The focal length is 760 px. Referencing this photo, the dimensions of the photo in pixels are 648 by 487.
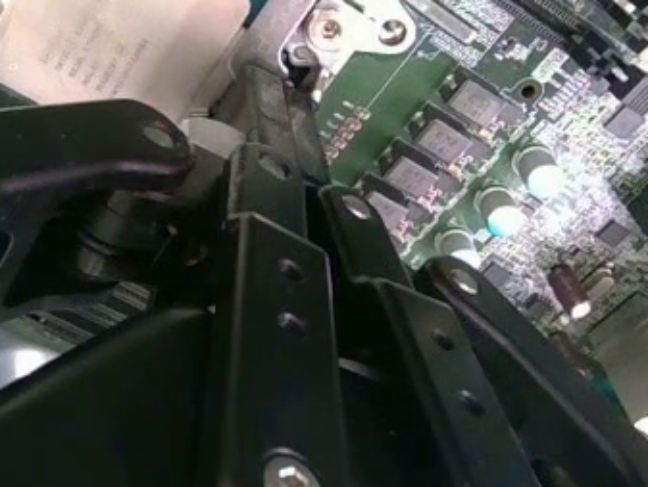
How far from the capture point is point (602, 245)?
192mm

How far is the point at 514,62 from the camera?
16.2cm

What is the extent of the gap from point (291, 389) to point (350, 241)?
1.77 inches

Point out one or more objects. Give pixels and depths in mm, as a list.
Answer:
- cpu [116, 6]: 138 mm

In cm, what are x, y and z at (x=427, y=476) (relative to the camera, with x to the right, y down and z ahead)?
(1.0, 2.3, 8.2)

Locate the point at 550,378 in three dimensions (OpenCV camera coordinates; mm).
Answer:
(30, 18, 111)

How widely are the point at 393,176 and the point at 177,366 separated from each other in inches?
3.80

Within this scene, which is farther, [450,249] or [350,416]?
[450,249]

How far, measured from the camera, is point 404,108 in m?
0.166

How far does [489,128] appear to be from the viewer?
0.556 feet

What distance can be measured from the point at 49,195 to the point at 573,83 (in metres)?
0.118

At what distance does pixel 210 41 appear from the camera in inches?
5.70

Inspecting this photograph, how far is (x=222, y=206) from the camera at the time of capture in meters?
0.110

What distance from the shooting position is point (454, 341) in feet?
0.324

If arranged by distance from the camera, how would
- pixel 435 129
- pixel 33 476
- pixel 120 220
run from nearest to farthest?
pixel 33 476, pixel 120 220, pixel 435 129

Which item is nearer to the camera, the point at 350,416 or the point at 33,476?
the point at 33,476

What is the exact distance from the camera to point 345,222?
0.124 metres

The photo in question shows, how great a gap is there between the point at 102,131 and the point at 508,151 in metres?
0.102
